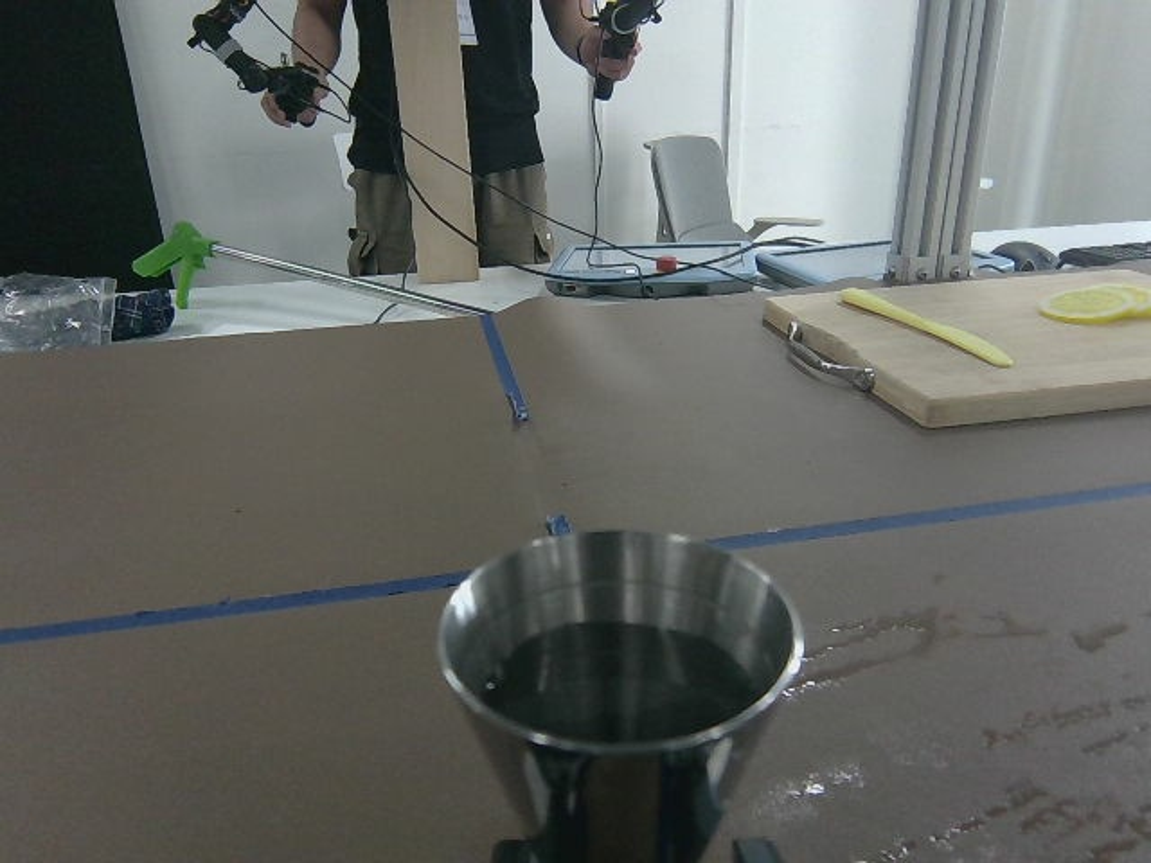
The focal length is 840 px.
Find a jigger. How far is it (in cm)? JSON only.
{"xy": [612, 781], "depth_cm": 14.4}
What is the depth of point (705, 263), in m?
1.157
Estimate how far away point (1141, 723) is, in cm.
25.1
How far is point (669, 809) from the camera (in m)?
0.149
